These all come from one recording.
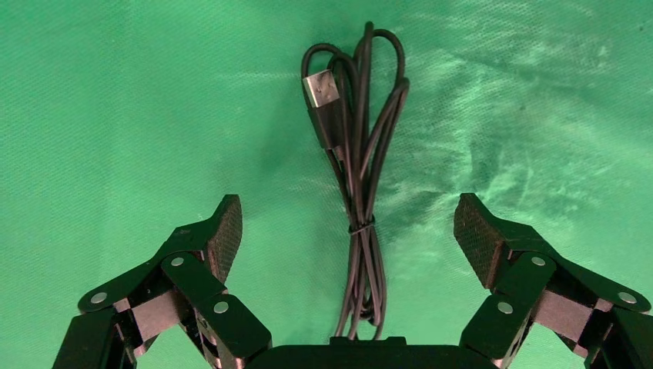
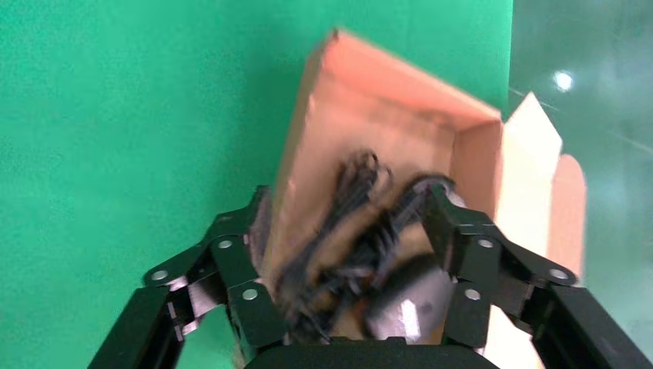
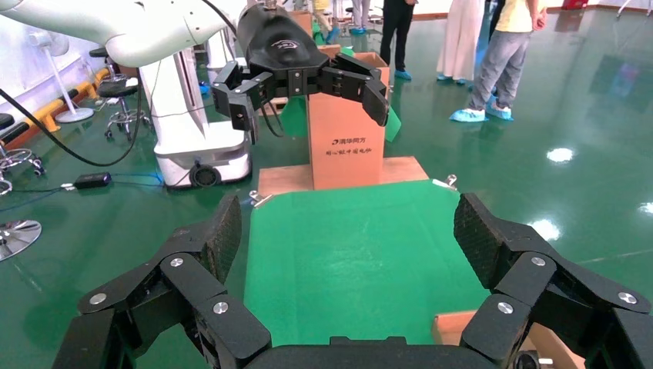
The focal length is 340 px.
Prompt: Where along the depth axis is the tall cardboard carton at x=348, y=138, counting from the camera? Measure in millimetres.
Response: about 1800 mm

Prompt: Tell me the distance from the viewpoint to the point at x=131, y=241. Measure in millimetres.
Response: about 1794 mm

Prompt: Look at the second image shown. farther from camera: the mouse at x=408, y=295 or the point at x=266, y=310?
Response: the mouse at x=408, y=295

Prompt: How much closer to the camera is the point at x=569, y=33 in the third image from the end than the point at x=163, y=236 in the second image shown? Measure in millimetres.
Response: 68 mm

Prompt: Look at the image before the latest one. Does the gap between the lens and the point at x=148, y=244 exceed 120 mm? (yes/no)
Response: yes

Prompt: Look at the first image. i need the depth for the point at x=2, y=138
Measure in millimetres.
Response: about 168 mm

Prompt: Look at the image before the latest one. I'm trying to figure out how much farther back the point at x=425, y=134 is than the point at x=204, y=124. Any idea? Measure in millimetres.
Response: about 84 mm

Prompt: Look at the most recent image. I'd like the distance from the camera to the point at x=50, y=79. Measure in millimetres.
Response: about 3264 mm

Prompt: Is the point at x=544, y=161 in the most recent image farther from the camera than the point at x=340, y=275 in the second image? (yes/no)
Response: yes

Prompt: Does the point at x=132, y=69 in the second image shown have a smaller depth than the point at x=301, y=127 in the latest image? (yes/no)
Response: yes

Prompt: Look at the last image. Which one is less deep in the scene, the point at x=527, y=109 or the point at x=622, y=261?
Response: the point at x=622, y=261

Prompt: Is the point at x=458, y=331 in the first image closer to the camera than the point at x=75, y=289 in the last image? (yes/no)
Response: yes

